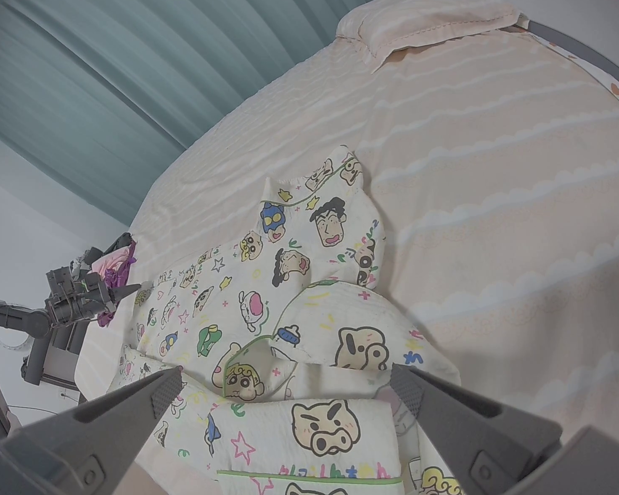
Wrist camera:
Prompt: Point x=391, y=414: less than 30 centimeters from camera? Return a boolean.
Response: True

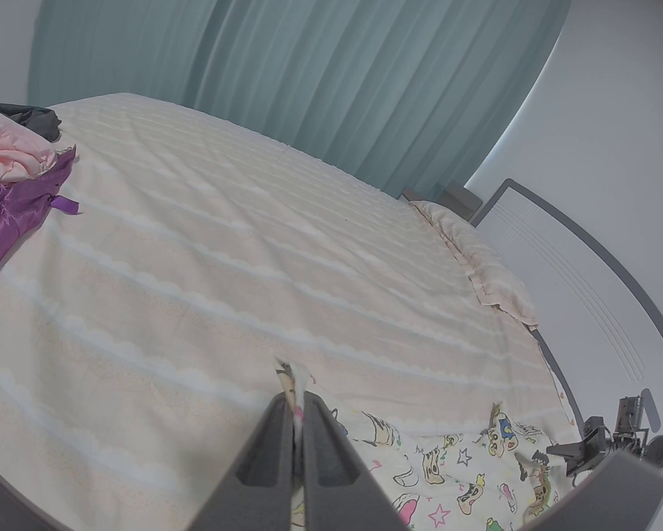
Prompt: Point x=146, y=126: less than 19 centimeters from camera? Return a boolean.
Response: False

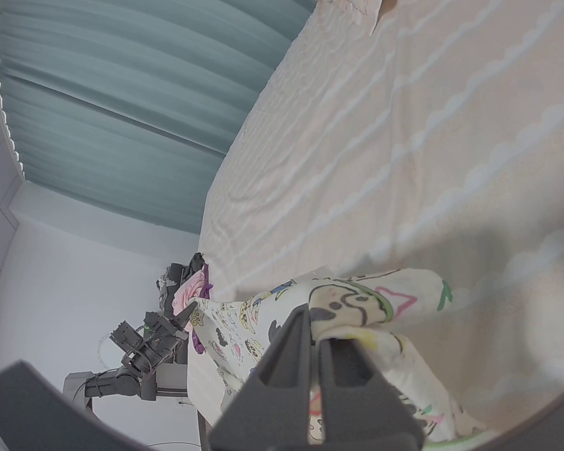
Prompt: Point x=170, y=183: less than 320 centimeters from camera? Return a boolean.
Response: True

